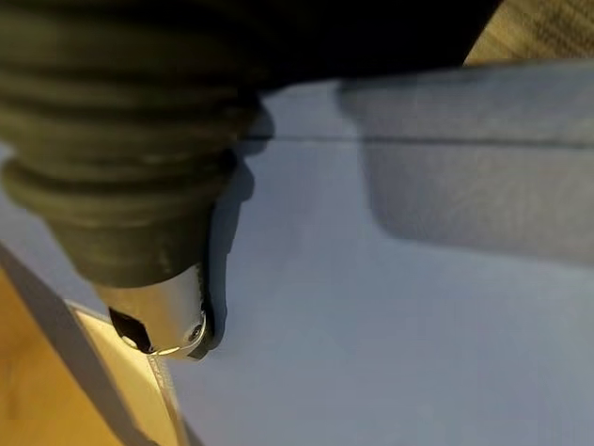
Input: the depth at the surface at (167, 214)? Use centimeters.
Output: The surface at (167, 214) sits about 6.4 cm away.
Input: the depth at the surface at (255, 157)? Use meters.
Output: Roughly 0.068 m.
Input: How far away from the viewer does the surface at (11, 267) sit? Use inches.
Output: I'd estimate 6.1 in.
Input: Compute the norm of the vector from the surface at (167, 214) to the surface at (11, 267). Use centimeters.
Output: 15.8 cm or so.
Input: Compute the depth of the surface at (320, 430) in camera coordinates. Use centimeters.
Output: About 10.4 cm from the camera.
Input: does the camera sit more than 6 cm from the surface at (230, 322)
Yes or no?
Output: yes
